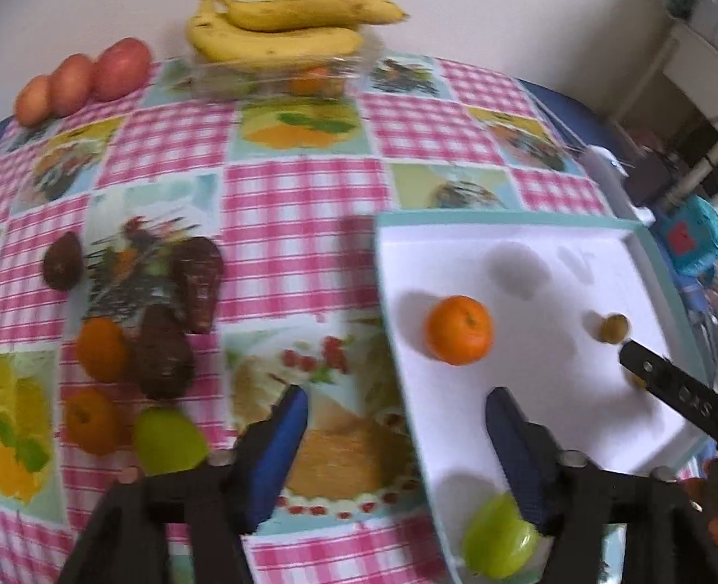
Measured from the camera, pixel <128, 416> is 150 millimetres away.
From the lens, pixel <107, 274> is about 184 millimetres away.
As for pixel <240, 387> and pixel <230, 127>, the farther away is pixel <230, 127>.
